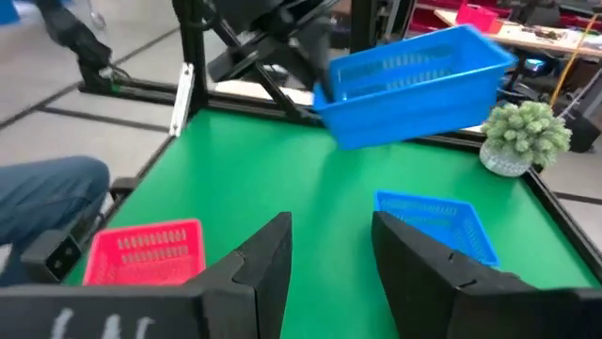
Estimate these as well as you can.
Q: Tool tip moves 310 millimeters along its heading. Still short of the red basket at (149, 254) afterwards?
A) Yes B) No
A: B
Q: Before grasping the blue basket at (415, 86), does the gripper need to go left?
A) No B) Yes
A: A
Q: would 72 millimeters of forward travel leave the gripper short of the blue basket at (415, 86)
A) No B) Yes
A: B
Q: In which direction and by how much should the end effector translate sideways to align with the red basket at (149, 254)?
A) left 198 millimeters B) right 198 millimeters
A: A
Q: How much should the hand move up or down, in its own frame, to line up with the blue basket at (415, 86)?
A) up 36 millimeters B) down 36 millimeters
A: A
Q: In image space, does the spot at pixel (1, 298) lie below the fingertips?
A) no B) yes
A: B
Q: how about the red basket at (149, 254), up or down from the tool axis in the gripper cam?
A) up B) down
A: B
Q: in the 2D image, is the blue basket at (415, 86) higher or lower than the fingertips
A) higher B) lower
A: A
